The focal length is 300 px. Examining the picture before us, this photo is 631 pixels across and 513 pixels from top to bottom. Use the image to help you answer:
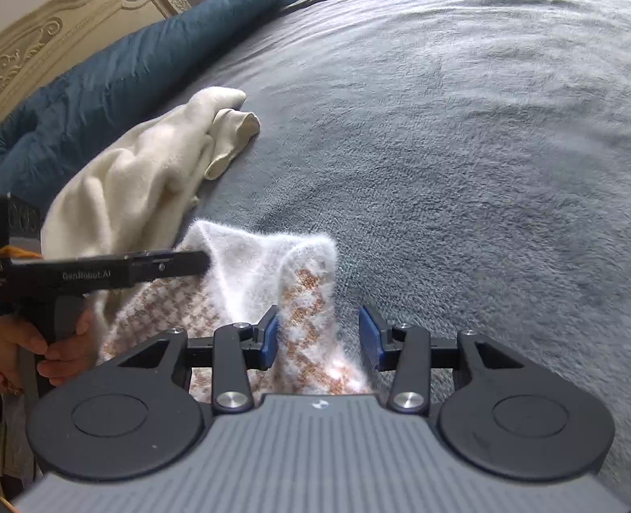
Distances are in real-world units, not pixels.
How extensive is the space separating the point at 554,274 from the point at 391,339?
98 mm

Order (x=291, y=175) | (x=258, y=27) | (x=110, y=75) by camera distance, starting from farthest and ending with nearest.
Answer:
(x=258, y=27)
(x=110, y=75)
(x=291, y=175)

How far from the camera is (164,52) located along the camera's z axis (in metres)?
0.58

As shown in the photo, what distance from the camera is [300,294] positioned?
13.5cm

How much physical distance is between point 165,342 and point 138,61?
828 millimetres

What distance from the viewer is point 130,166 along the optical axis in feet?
0.93

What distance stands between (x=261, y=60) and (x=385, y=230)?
19.11 inches

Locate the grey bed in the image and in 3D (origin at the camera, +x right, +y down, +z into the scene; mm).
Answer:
(475,174), at (100, -51, 163)

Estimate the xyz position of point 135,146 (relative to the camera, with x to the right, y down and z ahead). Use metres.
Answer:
(-0.229, -0.138, 0.310)

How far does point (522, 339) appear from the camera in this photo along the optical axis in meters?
0.11

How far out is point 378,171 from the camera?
0.20 m

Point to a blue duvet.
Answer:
(134,74)

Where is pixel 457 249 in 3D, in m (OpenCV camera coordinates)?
(0.076, -0.003, 0.148)

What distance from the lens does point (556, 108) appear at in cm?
15.1

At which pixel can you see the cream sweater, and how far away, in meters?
[146, 178], 0.277 meters

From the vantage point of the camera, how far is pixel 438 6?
31.9 centimetres

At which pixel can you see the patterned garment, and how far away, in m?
(303, 298), 0.134 m

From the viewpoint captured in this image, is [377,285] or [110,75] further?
[110,75]

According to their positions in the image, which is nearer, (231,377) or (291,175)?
(231,377)

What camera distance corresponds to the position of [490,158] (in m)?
0.16

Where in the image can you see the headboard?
(46,29)

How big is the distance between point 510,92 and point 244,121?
26.9 cm
